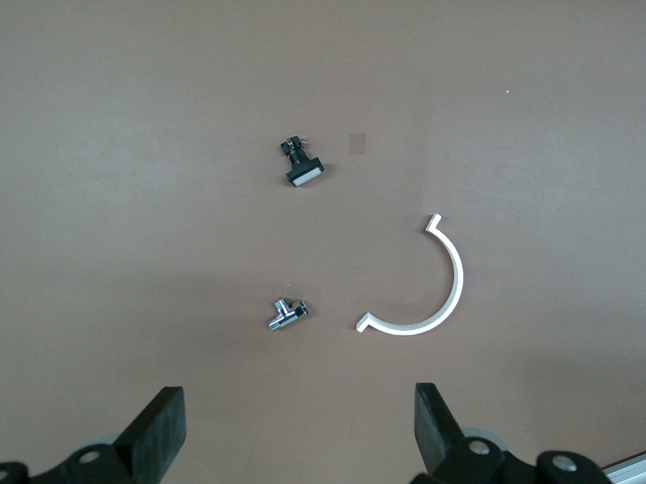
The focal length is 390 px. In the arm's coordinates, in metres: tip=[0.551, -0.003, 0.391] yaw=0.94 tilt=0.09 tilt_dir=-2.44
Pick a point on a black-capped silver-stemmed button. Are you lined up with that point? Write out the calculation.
Black-capped silver-stemmed button: pixel (301, 169)
Where the gripper would land: (344, 270)
Gap right in the picture ≈ -0.054 m
Gap up in the picture ≈ 0.142 m
Picture right, in the arm's axes = (cos(yaw), sin(yaw)) = (cos(0.94), sin(0.94)) = (0.590, 0.808)
Picture up, in the arm's axes = (-sin(yaw), cos(yaw)) = (-0.808, 0.590)
Move = gap right × picture right + gap up × picture up = -0.054 × (0.590, 0.808) + 0.142 × (-0.808, 0.590) = (-0.147, 0.040) m
Goal = tip + move = (0.551, -0.003) + (-0.147, 0.040) = (0.404, 0.037) m
Length of the move = √((-0.147)² + 0.040²) = 0.152 m
Lined up (within 0.02 m)? 0.152 ≥ 0.02, so no
